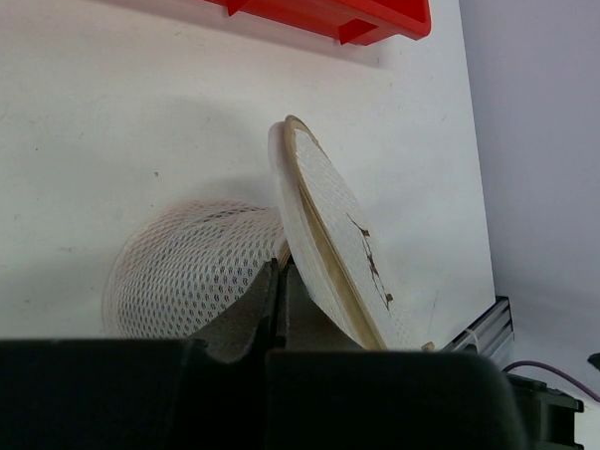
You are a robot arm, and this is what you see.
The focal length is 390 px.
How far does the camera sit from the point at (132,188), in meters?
Roughly 0.263m from the viewpoint.
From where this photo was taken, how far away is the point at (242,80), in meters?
Looks like 0.333m.
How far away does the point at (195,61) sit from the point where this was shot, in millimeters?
302mm from the camera.
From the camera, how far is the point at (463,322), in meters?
Roughly 0.617m.
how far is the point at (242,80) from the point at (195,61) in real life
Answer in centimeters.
Roughly 4.5cm.
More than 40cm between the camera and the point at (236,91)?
no
